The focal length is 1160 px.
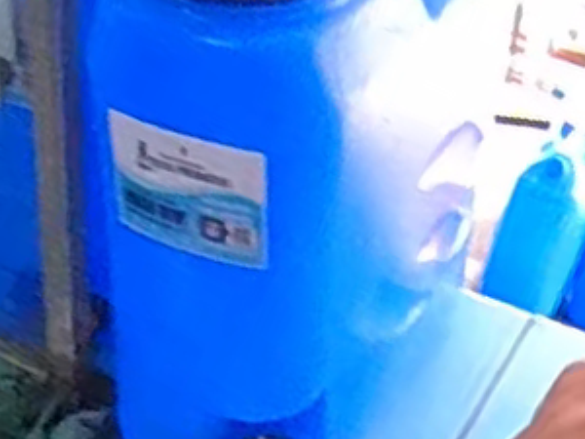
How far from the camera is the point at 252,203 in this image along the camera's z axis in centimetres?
66.2

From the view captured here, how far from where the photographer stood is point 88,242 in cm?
81.3

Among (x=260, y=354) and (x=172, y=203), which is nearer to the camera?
(x=172, y=203)

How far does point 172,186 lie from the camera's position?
68.2 centimetres

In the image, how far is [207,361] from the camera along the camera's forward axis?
80.0 centimetres

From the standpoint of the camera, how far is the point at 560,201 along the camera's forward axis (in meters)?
2.564

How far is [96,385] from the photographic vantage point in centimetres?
88.4

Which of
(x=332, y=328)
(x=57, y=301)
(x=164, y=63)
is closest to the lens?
(x=164, y=63)

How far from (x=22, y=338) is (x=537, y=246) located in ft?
6.128

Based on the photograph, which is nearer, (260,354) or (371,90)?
(371,90)

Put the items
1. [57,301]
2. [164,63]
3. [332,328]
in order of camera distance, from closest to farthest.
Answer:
[164,63] < [332,328] < [57,301]

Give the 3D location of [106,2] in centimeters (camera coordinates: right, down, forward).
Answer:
(-10.5, -12.2, 66.1)

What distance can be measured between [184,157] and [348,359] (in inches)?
8.05

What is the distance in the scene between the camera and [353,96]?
67.1 cm

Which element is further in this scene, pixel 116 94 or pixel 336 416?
pixel 336 416

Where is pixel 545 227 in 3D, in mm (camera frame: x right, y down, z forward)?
(545, 20, 2588)

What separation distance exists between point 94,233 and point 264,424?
0.179 meters

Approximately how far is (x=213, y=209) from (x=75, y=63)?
14.3 cm

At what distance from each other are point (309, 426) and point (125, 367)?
0.139m

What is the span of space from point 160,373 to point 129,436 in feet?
0.291

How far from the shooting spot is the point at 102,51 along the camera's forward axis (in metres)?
0.689

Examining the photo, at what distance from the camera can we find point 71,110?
757 mm

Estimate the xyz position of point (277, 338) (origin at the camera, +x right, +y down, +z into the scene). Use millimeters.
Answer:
(-10, 79, 771)
